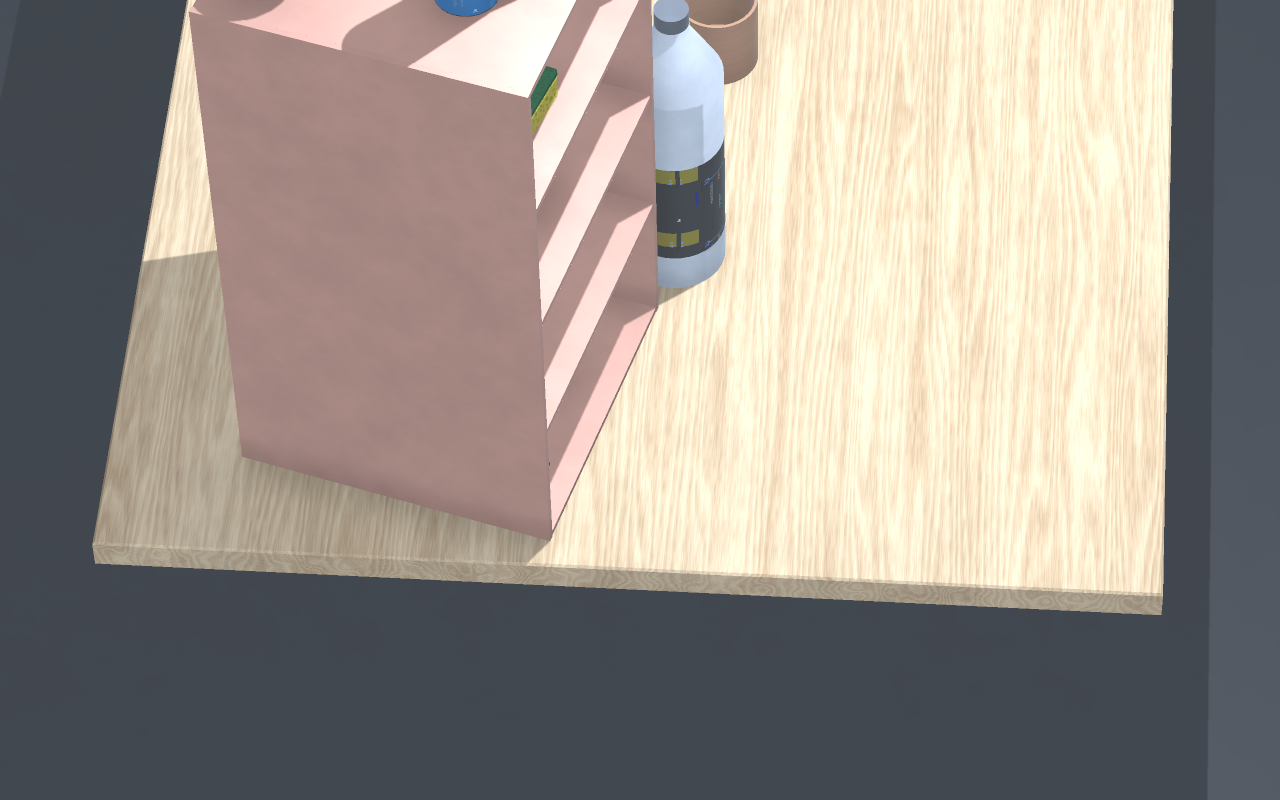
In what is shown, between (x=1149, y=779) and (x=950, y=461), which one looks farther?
(x=1149, y=779)

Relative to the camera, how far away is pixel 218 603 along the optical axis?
17.765 feet

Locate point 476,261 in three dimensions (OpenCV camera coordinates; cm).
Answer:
(-13.1, -11.1, 436.4)

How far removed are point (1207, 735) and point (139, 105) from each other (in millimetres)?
1377

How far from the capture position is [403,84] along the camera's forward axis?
4.227m

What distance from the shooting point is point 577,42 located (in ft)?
14.475

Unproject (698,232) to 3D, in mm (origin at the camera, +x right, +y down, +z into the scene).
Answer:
(51, -146, 4745)

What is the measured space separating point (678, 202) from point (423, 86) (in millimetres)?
531

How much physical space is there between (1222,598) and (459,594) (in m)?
0.757

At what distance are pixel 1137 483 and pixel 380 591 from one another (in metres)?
1.038

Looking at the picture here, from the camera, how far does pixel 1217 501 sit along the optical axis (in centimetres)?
547.3

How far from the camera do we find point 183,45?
499.0cm

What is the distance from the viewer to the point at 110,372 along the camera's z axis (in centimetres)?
560.6

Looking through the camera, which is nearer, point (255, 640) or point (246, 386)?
point (246, 386)

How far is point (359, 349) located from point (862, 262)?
20.89 inches

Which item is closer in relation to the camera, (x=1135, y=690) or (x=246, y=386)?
(x=246, y=386)

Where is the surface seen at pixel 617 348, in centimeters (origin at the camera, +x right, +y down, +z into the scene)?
(-2.0, -4.5, 474.6)

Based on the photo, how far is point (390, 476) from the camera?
4630mm

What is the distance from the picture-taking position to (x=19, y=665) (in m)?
5.371

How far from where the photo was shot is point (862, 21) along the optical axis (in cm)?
499.4

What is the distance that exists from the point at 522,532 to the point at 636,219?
28.6cm
